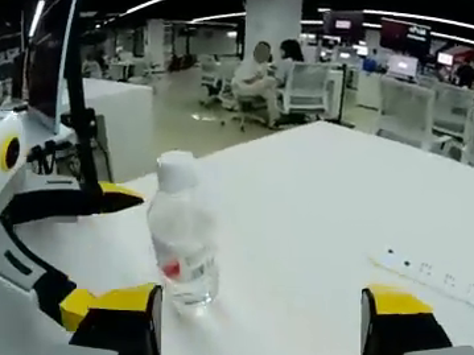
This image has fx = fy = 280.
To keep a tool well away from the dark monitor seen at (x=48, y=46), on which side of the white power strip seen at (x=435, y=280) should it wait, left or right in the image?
right
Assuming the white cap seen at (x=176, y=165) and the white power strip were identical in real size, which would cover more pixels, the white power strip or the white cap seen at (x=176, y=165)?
the white cap
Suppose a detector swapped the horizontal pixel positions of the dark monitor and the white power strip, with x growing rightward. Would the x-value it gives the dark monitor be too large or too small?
too large
